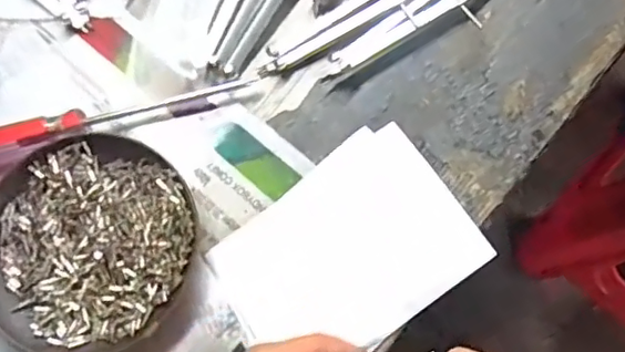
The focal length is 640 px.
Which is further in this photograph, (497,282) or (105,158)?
(497,282)

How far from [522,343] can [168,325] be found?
713mm

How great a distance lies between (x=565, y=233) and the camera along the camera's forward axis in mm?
791

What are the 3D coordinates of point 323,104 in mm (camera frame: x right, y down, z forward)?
(6, -42, 374)

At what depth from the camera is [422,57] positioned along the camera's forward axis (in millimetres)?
373

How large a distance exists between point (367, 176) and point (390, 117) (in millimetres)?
37

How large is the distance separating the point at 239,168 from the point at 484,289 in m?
0.666

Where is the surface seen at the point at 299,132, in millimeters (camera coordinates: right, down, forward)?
(-7, -25, 372)

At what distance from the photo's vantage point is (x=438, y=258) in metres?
0.348

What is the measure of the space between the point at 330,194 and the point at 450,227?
0.069 m

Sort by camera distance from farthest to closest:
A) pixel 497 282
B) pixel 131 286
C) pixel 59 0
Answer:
1. pixel 497 282
2. pixel 59 0
3. pixel 131 286

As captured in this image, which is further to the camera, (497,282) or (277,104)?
(497,282)

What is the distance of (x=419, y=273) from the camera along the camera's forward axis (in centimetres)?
34.8

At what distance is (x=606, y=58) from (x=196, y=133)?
0.241 meters

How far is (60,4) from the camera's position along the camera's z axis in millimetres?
395

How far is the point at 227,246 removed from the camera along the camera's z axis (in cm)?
35.8

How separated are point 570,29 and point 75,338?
1.055 ft

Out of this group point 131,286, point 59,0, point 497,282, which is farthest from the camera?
point 497,282

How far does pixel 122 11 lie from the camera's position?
0.395 metres

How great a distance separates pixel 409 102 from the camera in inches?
14.46

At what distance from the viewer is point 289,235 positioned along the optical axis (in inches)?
14.09

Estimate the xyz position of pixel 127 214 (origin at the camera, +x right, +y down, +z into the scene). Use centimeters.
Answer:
(-9.8, 2.0, 34.9)
